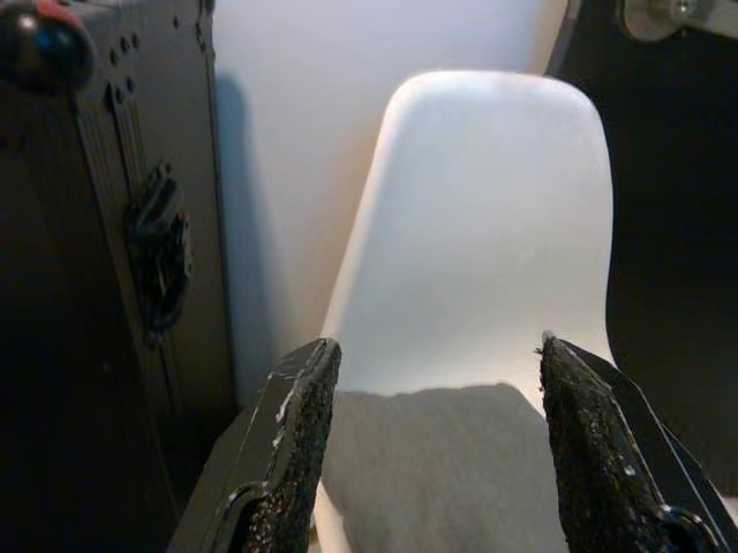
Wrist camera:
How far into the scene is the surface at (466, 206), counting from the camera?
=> approx. 48.8 centimeters
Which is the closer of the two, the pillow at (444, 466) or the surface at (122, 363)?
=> the surface at (122, 363)
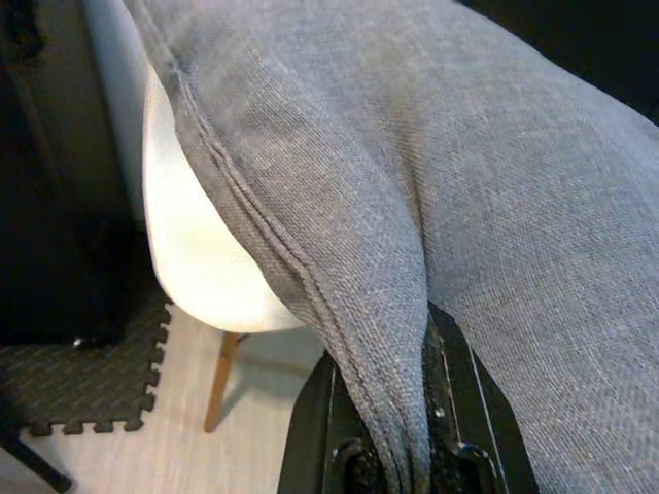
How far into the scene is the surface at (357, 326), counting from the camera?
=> approx. 7.4 centimeters
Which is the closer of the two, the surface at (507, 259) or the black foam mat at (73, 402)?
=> the surface at (507, 259)
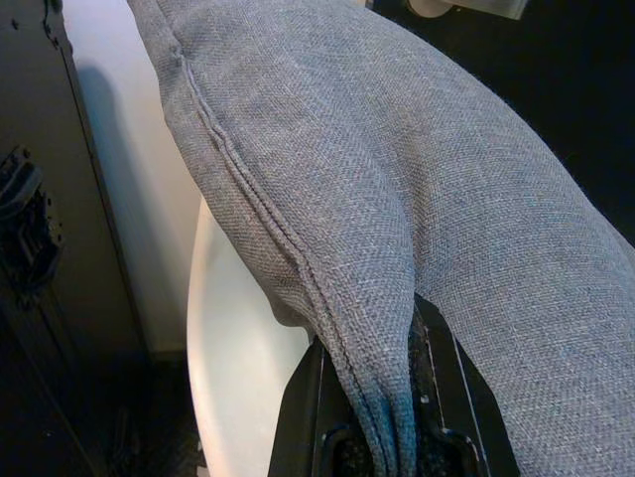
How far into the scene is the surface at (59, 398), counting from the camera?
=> approx. 38.7 centimeters
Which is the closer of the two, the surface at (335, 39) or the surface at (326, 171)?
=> the surface at (326, 171)
